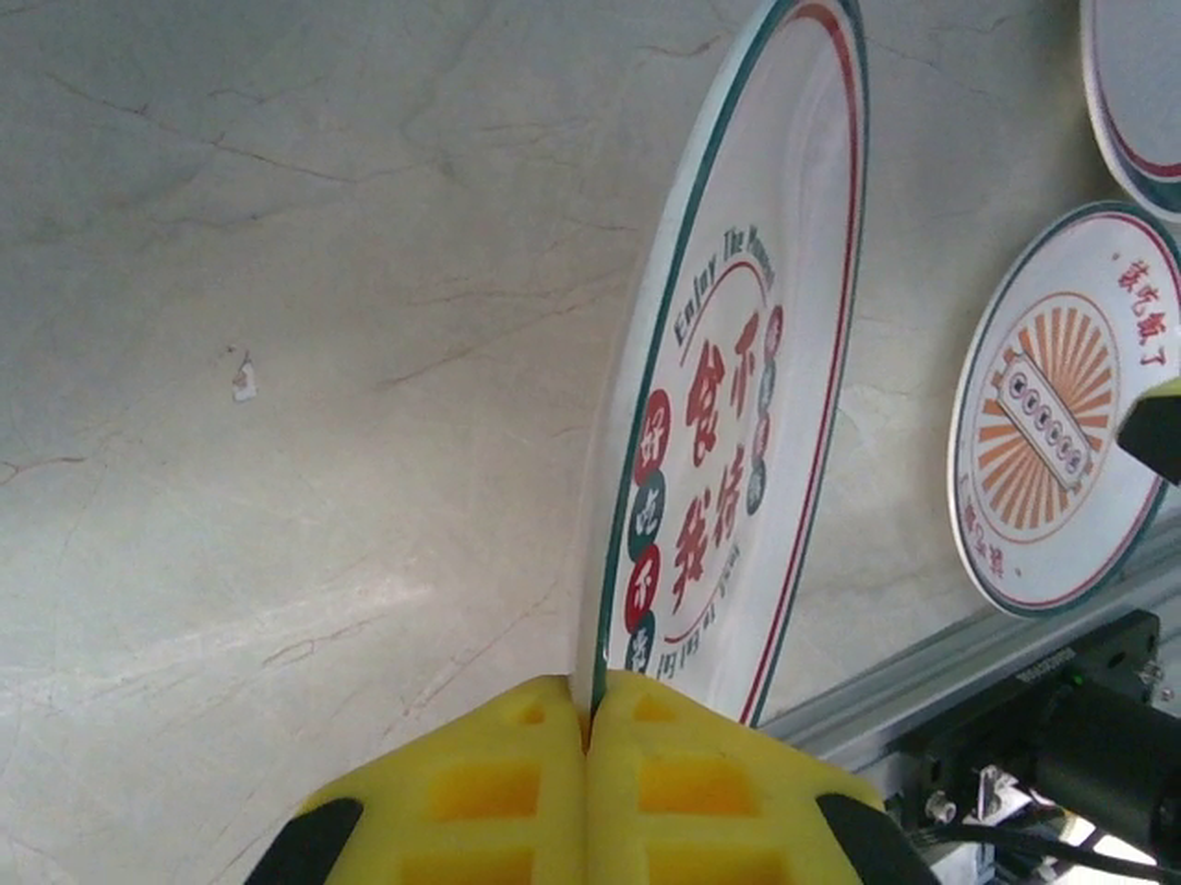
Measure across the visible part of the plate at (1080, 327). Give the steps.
Physical size ~ 17.7 cm
Edges: (1036, 615), (1092, 205)
Apparent size = sqrt((1092 - 1036)**2 + (615 - 205)**2) = 414 px
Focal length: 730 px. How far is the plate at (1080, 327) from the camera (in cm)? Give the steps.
Depth = focal length * physical size / apparent size = 730 * 17.7 / 414 = 31.2 cm
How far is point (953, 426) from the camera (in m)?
0.27
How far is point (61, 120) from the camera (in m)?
0.14
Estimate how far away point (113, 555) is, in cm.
16.3
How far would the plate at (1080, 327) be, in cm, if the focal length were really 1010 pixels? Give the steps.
Depth = focal length * physical size / apparent size = 1010 * 17.7 / 414 = 43.2 cm
